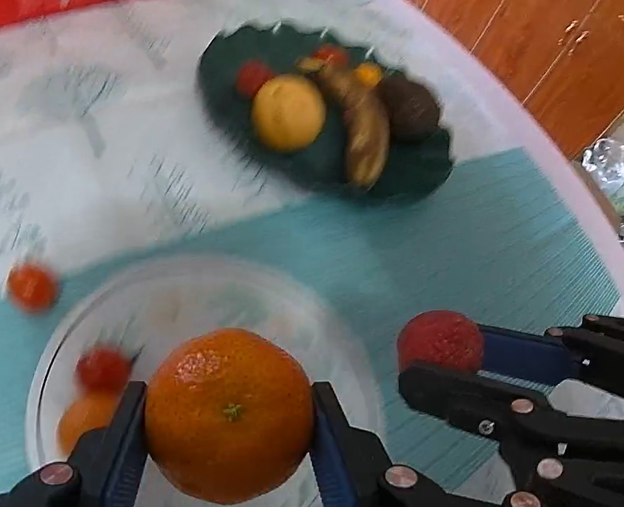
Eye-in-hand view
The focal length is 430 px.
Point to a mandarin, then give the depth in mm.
(229, 415), 90 millimetres
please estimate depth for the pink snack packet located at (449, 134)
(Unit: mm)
I don't see the pink snack packet anywhere in the frame.
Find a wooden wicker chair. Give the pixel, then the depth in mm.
I can't find the wooden wicker chair in this picture.
